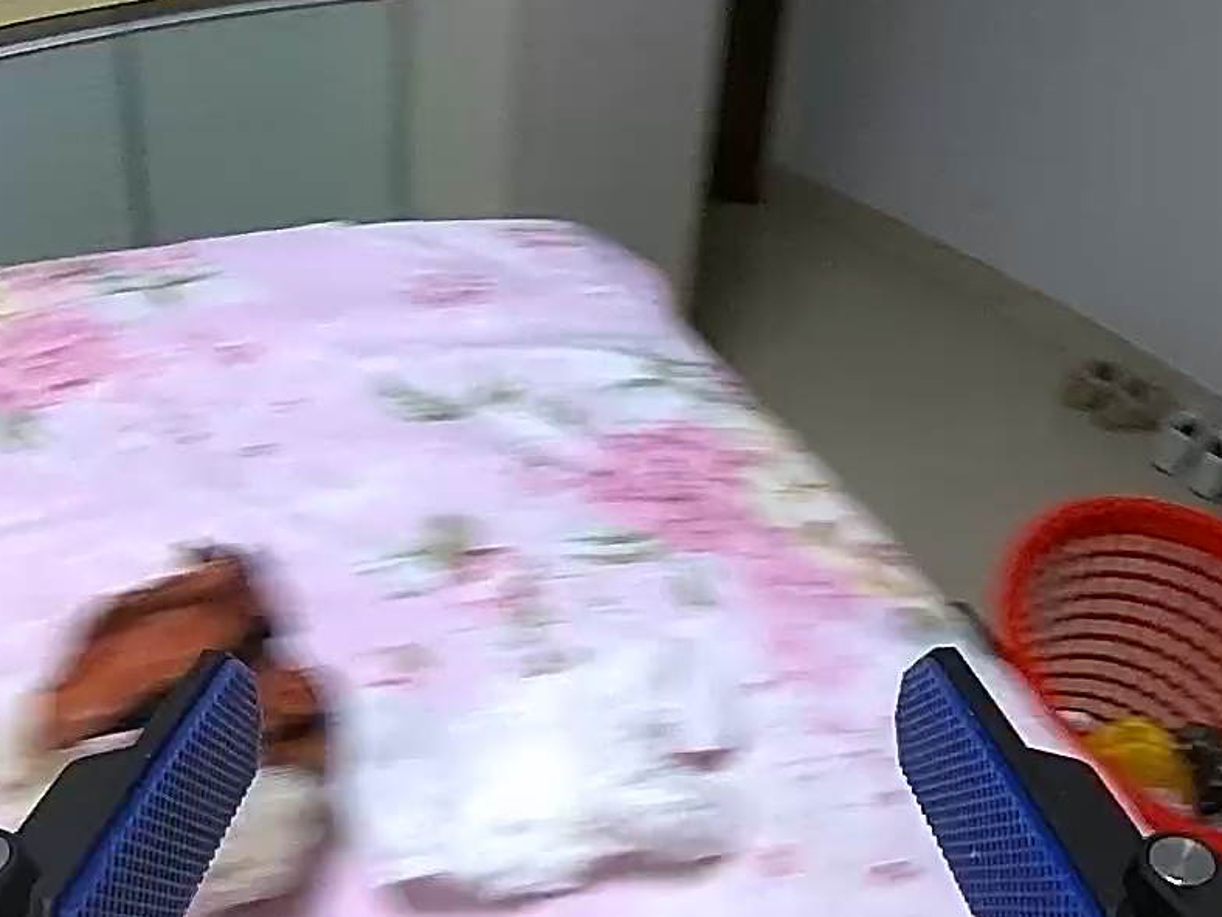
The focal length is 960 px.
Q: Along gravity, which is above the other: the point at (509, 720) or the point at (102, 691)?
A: The point at (102, 691)
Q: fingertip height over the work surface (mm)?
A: 120 mm
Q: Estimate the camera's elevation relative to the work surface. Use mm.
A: 223 mm
